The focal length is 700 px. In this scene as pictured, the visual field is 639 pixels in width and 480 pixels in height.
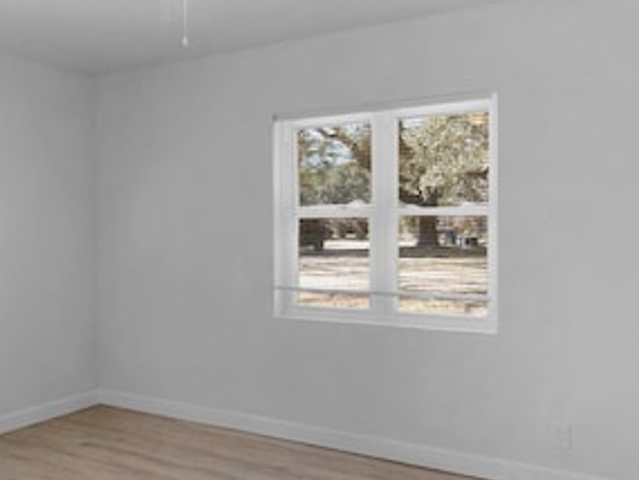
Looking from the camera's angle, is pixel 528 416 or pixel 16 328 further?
pixel 16 328

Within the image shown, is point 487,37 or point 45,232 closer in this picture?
point 487,37

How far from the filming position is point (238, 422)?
4.62 meters

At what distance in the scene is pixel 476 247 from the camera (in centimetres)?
403

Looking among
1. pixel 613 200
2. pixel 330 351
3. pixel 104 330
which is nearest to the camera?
pixel 613 200

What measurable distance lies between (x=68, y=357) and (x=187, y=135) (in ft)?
6.06

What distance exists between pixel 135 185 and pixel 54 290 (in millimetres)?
961

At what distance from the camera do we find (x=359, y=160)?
14.4ft

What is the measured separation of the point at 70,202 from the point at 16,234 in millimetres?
538

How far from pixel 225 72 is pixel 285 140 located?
2.04 feet

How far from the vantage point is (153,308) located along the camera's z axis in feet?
16.3

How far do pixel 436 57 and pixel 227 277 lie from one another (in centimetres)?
191

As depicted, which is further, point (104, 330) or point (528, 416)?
point (104, 330)

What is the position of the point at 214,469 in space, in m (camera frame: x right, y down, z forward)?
(-0.60, 1.28, 3.85)

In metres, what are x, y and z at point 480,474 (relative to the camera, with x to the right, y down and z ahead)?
(0.85, 1.25, 3.84)

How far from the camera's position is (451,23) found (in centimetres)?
393

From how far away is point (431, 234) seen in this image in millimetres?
4167

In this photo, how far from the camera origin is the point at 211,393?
474 cm

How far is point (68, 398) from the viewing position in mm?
4953

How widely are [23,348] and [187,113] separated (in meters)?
1.98

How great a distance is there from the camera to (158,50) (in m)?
4.54

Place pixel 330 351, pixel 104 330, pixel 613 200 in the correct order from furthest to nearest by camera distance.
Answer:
pixel 104 330, pixel 330 351, pixel 613 200

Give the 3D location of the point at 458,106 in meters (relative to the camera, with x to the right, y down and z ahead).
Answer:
(0.76, -0.75, 4.06)
